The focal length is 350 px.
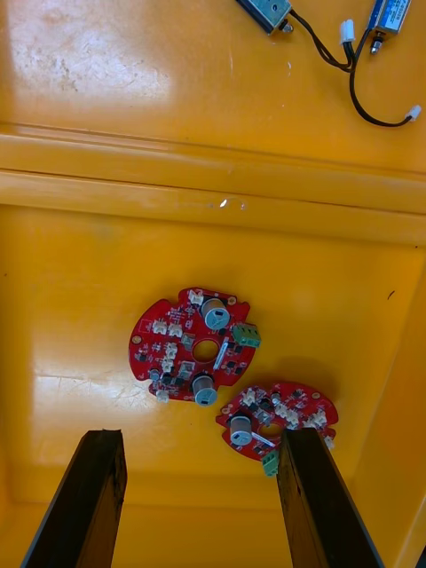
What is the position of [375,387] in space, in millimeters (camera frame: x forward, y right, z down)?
(274, 136, 88)

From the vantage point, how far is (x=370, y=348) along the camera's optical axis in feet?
0.86

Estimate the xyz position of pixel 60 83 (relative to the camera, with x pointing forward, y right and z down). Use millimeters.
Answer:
(197, -82, -109)

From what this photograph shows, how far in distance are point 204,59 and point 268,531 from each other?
37.4 centimetres

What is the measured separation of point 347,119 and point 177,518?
1.126 ft

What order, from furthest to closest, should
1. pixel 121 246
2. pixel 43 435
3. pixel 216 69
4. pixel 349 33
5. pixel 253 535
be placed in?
pixel 253 535, pixel 43 435, pixel 121 246, pixel 216 69, pixel 349 33

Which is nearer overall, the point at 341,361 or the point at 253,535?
the point at 341,361

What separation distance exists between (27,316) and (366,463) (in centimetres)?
29.2

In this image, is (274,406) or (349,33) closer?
(349,33)

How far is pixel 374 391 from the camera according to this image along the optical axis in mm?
275

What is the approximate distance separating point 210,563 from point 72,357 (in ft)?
0.68

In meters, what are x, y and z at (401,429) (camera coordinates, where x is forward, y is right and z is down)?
(0.252, 0.144, 0.112)

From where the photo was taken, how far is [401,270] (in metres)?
0.24

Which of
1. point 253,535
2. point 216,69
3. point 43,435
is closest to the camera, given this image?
point 216,69

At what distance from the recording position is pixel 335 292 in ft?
0.80

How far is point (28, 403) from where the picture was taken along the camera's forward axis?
26.6cm

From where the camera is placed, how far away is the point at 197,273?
23.5cm

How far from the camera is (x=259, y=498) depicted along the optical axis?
0.31 meters

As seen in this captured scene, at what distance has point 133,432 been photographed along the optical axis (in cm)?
28.0

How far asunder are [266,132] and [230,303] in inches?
4.35

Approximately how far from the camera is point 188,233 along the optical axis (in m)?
0.23

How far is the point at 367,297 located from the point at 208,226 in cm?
12.6
